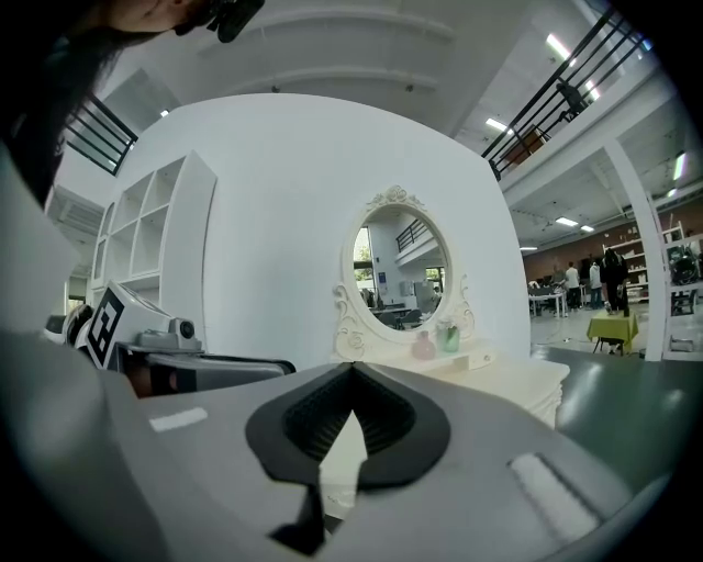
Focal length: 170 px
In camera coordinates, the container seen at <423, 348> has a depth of 603 mm.
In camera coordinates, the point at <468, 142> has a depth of 2818 mm.
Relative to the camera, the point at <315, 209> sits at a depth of 721 mm.
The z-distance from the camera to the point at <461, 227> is 735 mm.
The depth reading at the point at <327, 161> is 752 mm.
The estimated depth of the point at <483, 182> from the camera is 806 mm.
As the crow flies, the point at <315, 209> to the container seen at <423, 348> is 760 mm.
